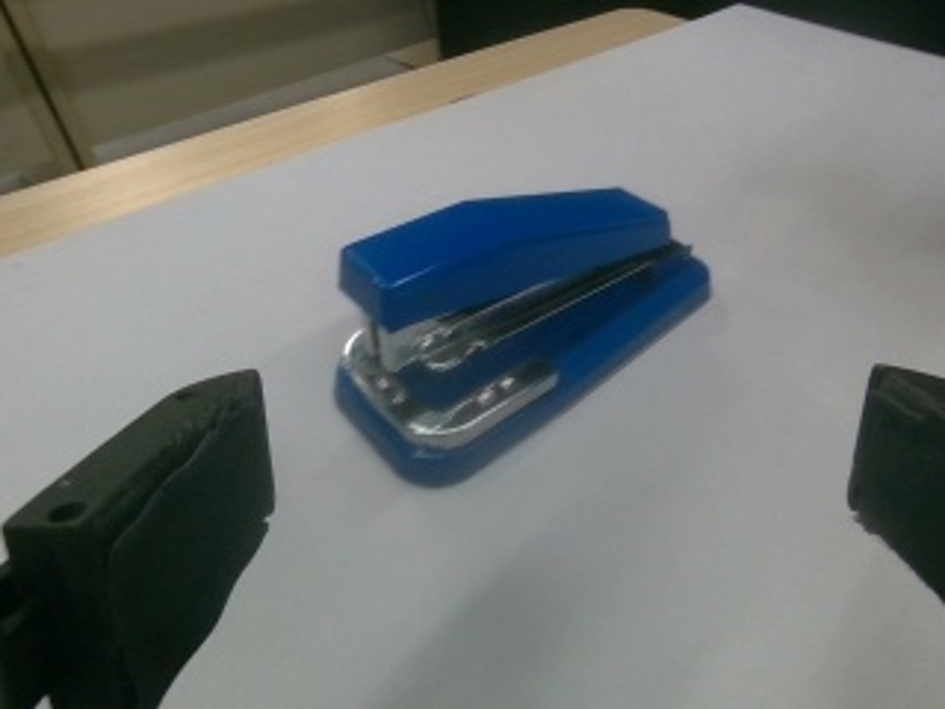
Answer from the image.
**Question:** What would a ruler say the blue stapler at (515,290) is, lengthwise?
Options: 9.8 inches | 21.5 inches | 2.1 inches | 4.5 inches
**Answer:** 4.5 inches

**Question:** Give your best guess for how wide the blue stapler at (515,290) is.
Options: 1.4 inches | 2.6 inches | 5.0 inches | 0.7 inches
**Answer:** 2.6 inches

